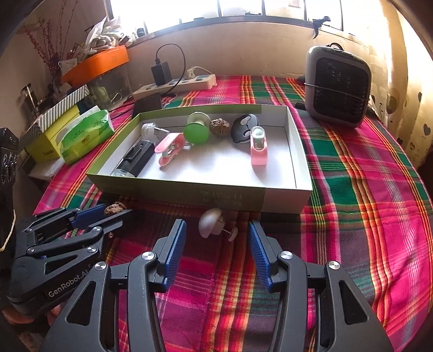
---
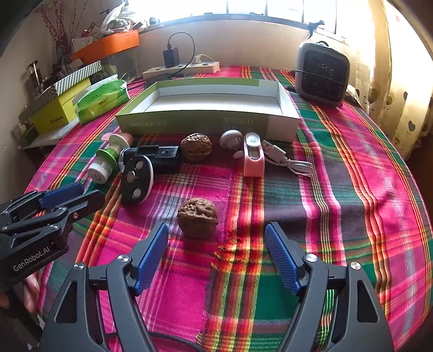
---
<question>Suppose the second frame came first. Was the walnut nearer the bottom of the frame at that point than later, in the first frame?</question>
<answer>yes</answer>
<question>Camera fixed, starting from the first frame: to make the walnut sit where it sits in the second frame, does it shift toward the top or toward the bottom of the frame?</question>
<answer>toward the bottom</answer>
